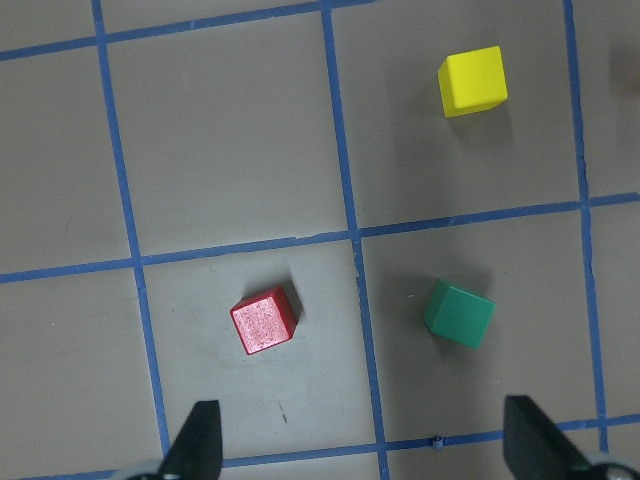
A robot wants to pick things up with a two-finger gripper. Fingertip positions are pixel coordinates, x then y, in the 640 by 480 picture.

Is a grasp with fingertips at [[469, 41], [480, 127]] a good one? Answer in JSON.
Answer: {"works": true}

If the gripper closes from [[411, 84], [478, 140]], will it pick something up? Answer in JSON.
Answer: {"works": false, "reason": "slips"}

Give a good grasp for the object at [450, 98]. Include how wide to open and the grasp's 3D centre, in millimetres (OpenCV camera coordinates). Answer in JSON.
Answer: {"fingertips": [[434, 57], [501, 113]], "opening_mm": 87, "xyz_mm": [144, -155, 459]}

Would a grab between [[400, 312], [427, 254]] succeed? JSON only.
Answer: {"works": false, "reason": "misses"}

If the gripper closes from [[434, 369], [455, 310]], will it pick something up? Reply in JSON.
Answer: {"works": false, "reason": "finger_hits_object"}

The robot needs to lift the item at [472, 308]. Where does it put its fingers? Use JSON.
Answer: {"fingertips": [[442, 339], [470, 282]]}

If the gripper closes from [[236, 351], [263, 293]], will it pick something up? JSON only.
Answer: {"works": false, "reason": "finger_hits_object"}

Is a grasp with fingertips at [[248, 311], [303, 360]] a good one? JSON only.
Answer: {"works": false, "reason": "finger_hits_object"}

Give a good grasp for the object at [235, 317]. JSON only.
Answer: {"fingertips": [[246, 282], [268, 357]]}

